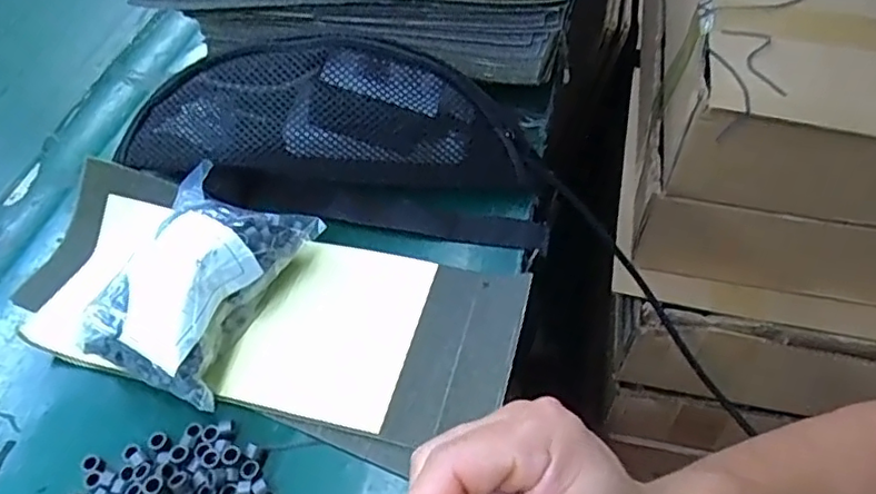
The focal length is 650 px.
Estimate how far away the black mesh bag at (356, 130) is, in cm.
45.4
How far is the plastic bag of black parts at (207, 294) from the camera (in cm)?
40.5
